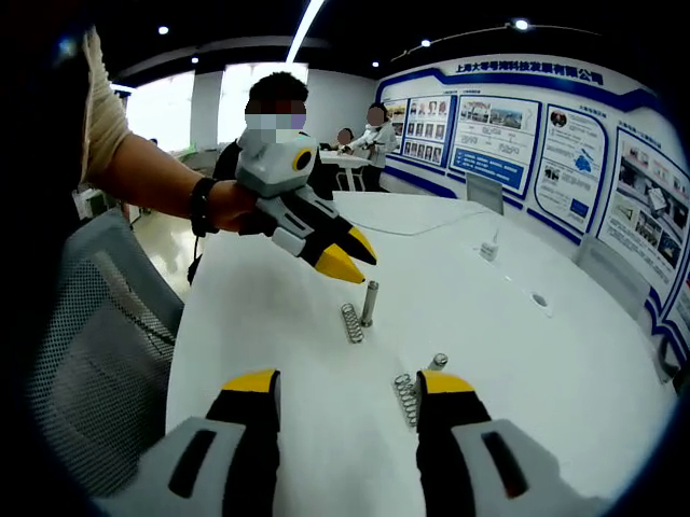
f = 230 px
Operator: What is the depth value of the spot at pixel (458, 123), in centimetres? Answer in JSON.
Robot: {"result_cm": 213.7}
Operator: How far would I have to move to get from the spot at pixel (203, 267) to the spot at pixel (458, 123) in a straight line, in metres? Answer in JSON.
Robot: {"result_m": 2.982}
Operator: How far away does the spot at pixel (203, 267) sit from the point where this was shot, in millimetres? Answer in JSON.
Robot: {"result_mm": 315}
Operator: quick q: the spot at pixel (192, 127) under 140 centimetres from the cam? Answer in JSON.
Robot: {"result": false}
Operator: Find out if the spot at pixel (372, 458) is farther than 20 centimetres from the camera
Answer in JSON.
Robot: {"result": false}
